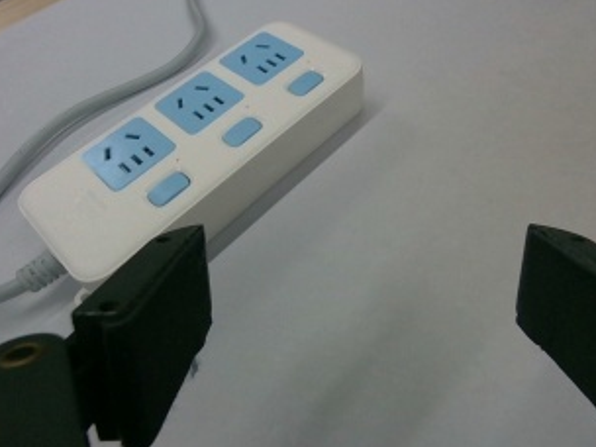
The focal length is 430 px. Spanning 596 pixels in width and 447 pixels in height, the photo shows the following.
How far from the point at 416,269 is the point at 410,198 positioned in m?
0.038

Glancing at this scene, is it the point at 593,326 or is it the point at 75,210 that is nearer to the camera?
the point at 593,326

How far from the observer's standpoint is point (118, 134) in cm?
20.9

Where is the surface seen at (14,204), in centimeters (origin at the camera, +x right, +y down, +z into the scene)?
(-14.9, -1.0, 23.6)

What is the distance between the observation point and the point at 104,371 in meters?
0.071

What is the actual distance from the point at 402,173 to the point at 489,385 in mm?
105

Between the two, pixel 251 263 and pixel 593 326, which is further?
pixel 251 263

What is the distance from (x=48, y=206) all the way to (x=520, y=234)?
0.682 feet

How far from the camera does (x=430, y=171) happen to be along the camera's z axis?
209 millimetres

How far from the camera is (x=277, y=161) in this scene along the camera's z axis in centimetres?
20.4

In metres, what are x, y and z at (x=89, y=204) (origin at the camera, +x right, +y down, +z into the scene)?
(-0.088, -0.008, 0.188)

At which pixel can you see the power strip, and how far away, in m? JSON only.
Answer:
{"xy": [195, 142], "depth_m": 0.199}

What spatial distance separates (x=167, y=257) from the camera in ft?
0.284

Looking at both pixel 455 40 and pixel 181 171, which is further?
pixel 455 40

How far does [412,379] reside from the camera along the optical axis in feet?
0.524

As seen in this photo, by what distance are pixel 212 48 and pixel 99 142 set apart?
4.76 inches

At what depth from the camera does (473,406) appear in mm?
152

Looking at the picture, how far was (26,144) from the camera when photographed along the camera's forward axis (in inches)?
9.84
